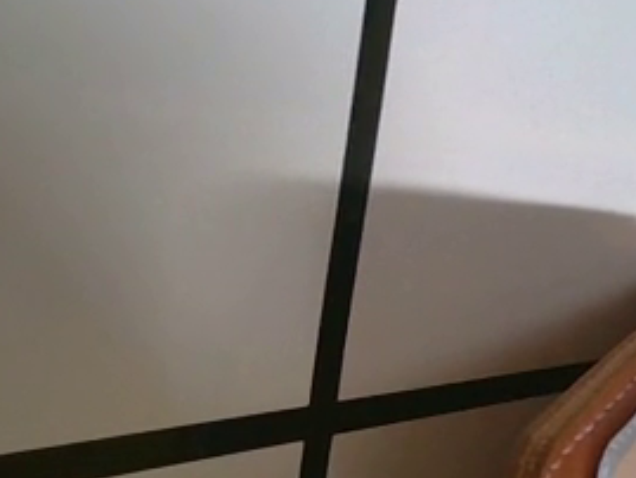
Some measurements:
How much distance separates the camera from the spot at x=183, y=69?
0.082 m, roughly.
i need the depth for the spot at x=424, y=84
0.098 m, roughly.
From the camera, how far is the spot at x=391, y=50?
Around 0.094 m.
how far between the spot at x=440, y=204 and the spot at x=424, y=84
It comes to 0.014 m.
Next, the distance between the spot at x=183, y=69 and the spot at x=46, y=474.
About 0.037 m.
